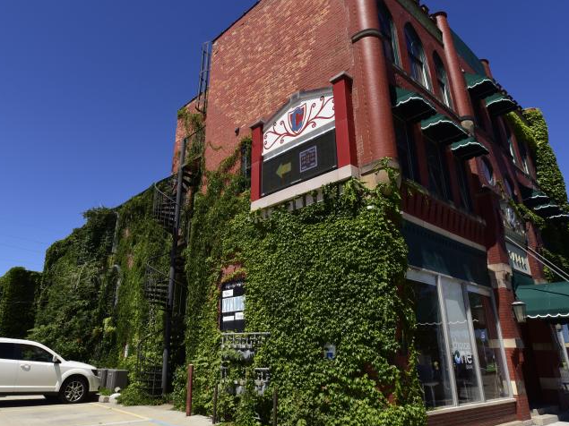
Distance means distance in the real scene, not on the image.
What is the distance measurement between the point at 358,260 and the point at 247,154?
252 inches

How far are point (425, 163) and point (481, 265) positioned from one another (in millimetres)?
3897

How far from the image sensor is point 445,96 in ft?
53.3

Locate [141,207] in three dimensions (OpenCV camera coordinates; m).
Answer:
(-7.46, -0.32, 21.56)

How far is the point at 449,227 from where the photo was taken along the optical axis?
12.2 m

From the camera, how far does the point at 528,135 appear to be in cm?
2368

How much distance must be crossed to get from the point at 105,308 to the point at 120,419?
37.1 ft

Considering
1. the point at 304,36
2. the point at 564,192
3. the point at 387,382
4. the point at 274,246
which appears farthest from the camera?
the point at 564,192

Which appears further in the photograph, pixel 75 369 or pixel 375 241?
pixel 75 369

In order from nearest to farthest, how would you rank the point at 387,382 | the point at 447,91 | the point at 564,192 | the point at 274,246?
1. the point at 387,382
2. the point at 274,246
3. the point at 447,91
4. the point at 564,192

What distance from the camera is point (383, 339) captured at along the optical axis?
8.44 meters

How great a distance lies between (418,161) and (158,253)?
450 inches

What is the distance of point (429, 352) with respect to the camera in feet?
33.4

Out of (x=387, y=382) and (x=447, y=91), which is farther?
(x=447, y=91)

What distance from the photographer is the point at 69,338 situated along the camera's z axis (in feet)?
68.8

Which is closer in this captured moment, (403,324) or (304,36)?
(403,324)

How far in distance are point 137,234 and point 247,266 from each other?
11.3 metres

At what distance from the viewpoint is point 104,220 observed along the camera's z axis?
924 inches

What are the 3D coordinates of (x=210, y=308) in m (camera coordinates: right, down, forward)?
(-2.28, 2.86, 12.92)

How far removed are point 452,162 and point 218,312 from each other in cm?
873

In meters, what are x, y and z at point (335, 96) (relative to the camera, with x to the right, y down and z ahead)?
(1.29, -3.03, 10.98)

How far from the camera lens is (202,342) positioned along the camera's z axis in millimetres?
12635

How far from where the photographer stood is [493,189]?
15.3m
